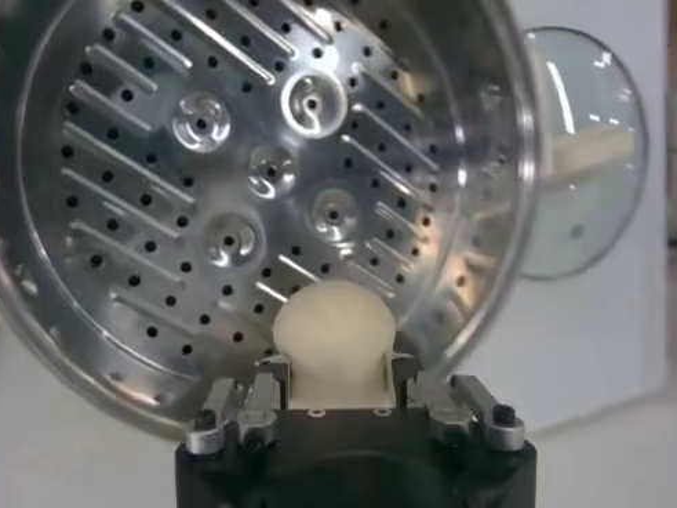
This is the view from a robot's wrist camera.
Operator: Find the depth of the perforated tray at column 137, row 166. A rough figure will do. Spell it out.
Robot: twenty-six centimetres
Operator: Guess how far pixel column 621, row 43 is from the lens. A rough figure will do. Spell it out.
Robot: fifty-six centimetres
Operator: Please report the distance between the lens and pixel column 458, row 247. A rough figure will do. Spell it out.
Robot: thirty-three centimetres
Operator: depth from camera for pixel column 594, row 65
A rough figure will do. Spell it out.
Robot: fifty-five centimetres
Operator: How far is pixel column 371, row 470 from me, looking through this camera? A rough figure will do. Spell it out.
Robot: thirteen centimetres
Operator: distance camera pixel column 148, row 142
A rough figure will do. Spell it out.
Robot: twenty-seven centimetres
